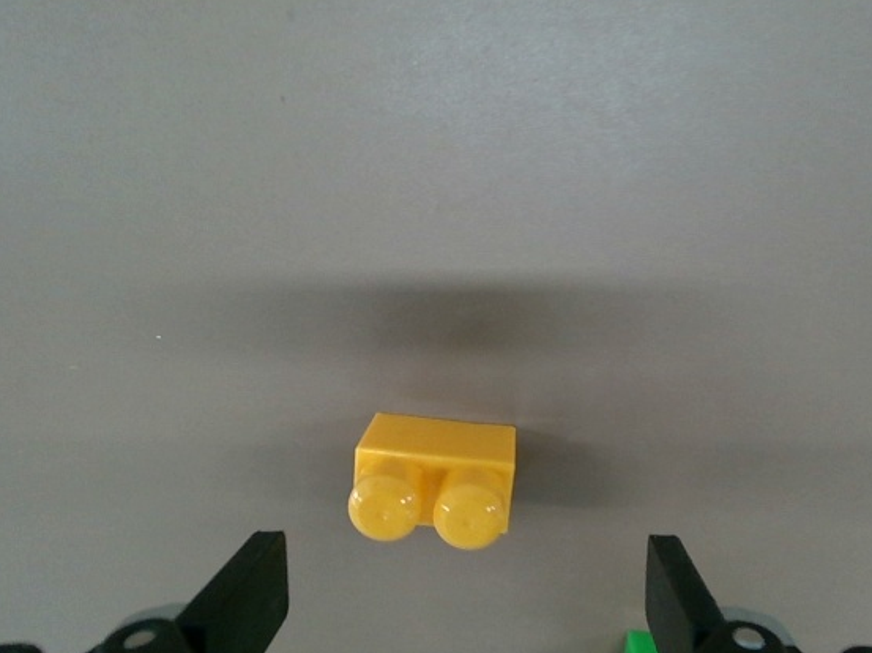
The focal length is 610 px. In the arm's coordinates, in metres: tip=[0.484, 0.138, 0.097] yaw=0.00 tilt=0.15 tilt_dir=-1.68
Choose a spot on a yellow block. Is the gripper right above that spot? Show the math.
Yellow block: at (432, 481)
Going straight down, the gripper lands at: (488, 400)
Offset right in the picture ≈ -0.020 m
Offset up in the picture ≈ -0.017 m
Picture right, in the arm's axes = (cos(yaw), sin(yaw)) = (cos(0.00), sin(0.00)) = (1.000, 0.000)
Picture up, in the arm's axes = (-sin(yaw), cos(yaw)) = (0.000, 1.000)
Move = offset right * picture right + offset up * picture up = -0.020 * (1.000, 0.000) + (-0.017) * (0.000, 1.000) = (-0.020, -0.017) m
New position = tip + move = (0.484, 0.138) + (-0.020, -0.017) = (0.464, 0.121) m
Length of the move = sqrt((-0.020)^2 + (-0.017)^2) = 0.026 m
Lined up (within 0.02 m)? 0.026 >= 0.02, so no
